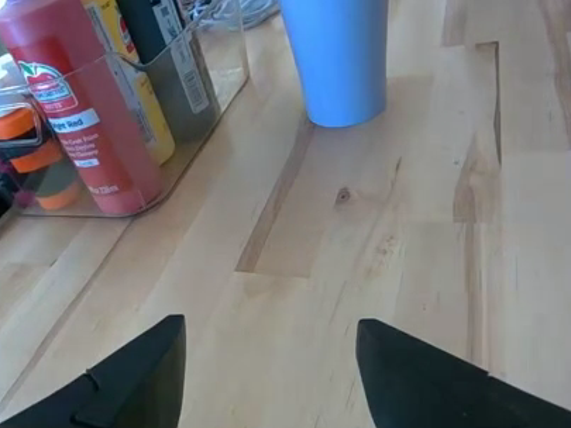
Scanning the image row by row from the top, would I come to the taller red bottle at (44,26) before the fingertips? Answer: yes
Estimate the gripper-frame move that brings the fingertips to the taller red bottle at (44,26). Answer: 10.6 centimeters left, then 8.7 centimeters up, then 16.1 centimeters forward
